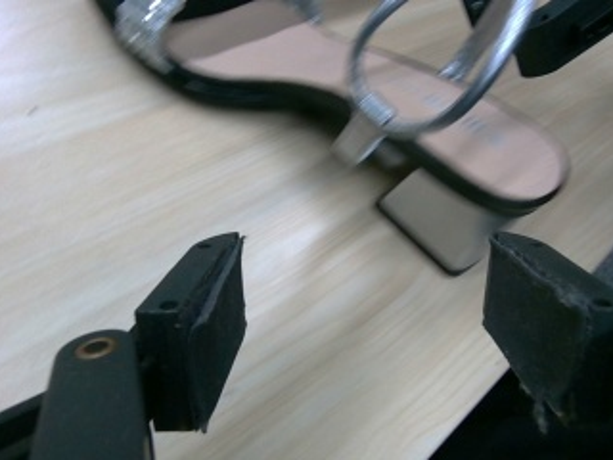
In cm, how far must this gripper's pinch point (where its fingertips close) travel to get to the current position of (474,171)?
6.4

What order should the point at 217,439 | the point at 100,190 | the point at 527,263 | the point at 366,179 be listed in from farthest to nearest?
the point at 366,179 > the point at 100,190 > the point at 217,439 > the point at 527,263

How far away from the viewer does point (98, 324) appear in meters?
0.145

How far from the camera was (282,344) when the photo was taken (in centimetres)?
15.2

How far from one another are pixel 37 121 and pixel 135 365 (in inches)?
6.49

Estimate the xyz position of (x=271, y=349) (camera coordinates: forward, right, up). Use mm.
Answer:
(150, -12, -43)

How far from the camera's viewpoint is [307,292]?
0.164 metres

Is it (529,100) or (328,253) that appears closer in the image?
(328,253)

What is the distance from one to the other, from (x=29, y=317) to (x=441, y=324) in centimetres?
14.9

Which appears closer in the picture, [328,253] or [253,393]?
[253,393]

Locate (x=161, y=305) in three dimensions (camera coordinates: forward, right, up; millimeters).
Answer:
(70, -24, -12)

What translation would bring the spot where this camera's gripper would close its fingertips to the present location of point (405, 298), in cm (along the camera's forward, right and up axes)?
(5.8, 2.4, -2.1)

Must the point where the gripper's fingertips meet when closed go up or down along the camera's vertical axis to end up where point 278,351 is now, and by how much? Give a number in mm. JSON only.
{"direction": "down", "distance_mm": 36}

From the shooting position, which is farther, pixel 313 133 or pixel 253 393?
pixel 313 133

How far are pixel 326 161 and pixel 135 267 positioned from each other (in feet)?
0.321

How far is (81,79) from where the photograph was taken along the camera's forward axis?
203 millimetres

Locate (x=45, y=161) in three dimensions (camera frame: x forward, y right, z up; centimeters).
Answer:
(17.6, -10.6, 2.8)

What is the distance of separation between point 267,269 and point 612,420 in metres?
0.122

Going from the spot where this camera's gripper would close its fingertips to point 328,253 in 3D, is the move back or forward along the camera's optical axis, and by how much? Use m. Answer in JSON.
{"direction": "forward", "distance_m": 0.063}

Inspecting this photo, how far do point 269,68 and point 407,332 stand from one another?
152 mm

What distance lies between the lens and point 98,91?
20.2cm

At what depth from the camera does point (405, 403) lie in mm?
147

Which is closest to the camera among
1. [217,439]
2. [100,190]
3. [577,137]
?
[217,439]

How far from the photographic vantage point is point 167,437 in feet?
0.427

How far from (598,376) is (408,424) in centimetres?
9.1

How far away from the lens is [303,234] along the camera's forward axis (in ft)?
0.584

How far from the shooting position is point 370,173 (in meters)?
0.204
